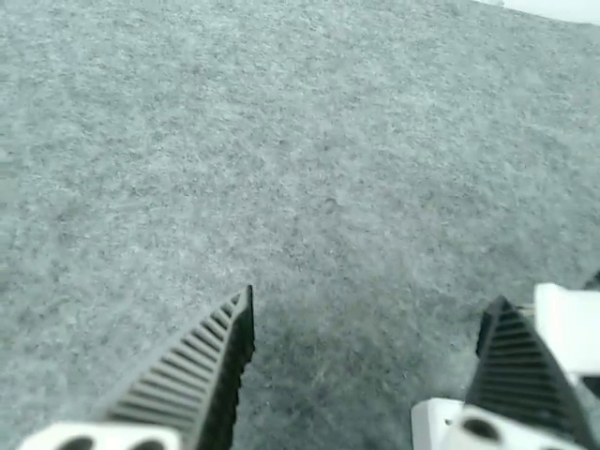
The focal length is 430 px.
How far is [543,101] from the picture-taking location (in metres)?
0.236

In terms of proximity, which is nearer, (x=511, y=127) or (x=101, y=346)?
(x=101, y=346)

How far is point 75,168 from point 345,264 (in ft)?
0.393

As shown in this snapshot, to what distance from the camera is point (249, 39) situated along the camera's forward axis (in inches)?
8.54

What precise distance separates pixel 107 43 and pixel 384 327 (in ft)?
0.594

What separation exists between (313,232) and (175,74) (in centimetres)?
10.0

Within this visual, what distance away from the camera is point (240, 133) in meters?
0.195

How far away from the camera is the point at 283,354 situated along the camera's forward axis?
6.53 inches

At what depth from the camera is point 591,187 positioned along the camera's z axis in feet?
0.735

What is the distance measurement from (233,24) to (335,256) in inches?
5.14

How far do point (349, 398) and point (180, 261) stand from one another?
0.281 ft

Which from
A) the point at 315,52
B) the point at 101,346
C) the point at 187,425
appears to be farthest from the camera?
the point at 315,52

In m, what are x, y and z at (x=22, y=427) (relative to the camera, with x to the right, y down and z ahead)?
(-0.090, 0.068, 0.142)

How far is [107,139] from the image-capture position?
184 millimetres

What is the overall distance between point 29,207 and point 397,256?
15.3cm

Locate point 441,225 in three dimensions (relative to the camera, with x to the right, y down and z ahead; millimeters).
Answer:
(70, 1, 198)

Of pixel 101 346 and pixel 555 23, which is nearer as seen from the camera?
pixel 101 346

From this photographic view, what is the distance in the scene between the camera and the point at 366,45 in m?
0.225

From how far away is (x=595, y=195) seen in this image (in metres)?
0.223

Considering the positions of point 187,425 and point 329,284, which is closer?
point 187,425

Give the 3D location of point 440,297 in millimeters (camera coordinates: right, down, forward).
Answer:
(66, 32, 187)

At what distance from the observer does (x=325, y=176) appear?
0.195 m

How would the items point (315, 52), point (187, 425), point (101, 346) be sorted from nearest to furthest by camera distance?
point (187, 425), point (101, 346), point (315, 52)
